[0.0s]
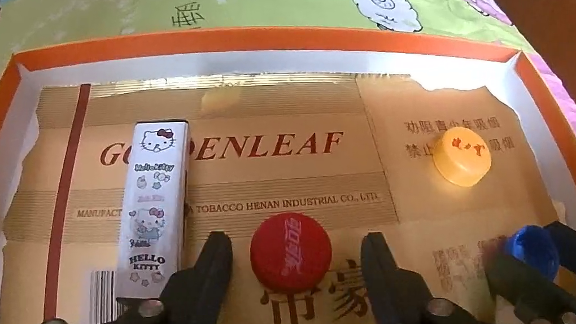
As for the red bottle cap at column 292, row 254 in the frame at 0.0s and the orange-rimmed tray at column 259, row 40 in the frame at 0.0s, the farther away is the orange-rimmed tray.
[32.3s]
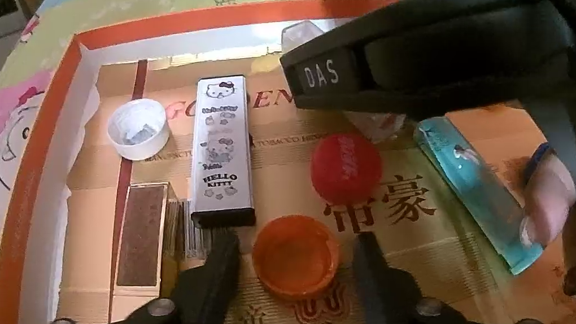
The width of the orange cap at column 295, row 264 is three centimetres.
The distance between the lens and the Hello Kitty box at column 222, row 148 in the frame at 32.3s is fourteen centimetres.
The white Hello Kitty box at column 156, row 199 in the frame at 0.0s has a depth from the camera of twelve centimetres.
